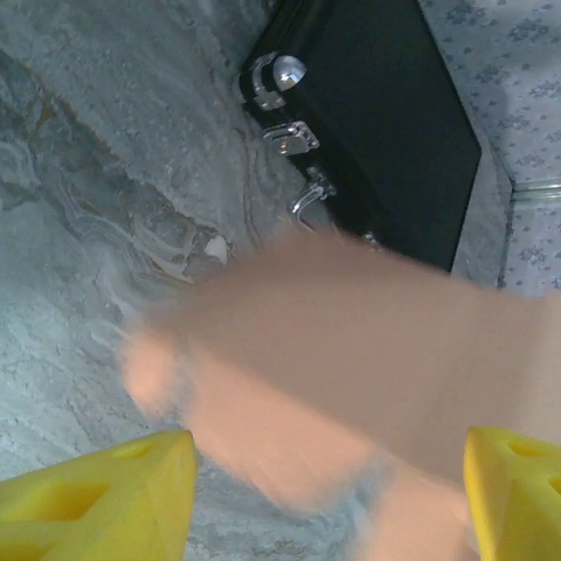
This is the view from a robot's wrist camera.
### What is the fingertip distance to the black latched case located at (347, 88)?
30.9 centimetres.

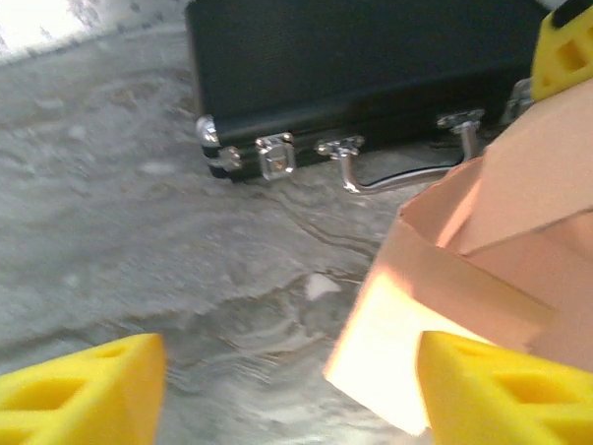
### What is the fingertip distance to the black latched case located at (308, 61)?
25.3 centimetres.

